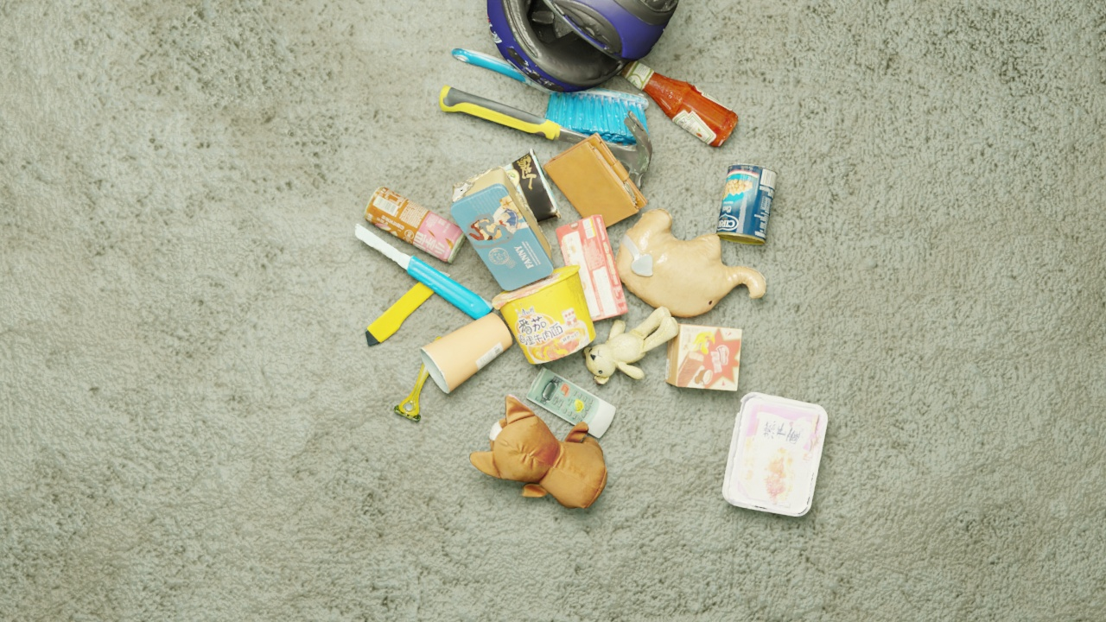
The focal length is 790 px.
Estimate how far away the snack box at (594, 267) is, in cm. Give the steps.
Opposite edges: (578, 220), (606, 318)
Actual size: about 15.4 cm
Size in pixels = sqrt((606 - 578)^2 + (318 - 220)^2) = 102 px
Depth = focal length * actual size / size in pixels = 790 * 15.4 / 102 = 119.3 cm
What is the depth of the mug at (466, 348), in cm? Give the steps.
Opposite edges: (429, 374), (502, 320)
Actual size: about 13.5 cm
Size in pixels = sqrt((502 - 429)^2 + (374 - 320)^2) = 91 px
Depth = focal length * actual size / size in pixels = 790 * 13.5 / 91 = 117.2 cm
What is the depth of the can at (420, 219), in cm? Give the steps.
Opposite edges: (369, 201), (459, 247)
Actual size: about 15.2 cm
Size in pixels = sqrt((459 - 369)^2 + (247 - 201)^2) = 101 px
Depth = focal length * actual size / size in pixels = 790 * 15.2 / 101 = 118.9 cm
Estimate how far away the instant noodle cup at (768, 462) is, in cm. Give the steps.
Opposite edges: (784, 397), (761, 511)
Actual size: about 17.9 cm
Size in pixels = sqrt((784 - 761)^2 + (511 - 397)^2) = 116 px
Depth = focal length * actual size / size in pixels = 790 * 17.9 / 116 = 121.9 cm
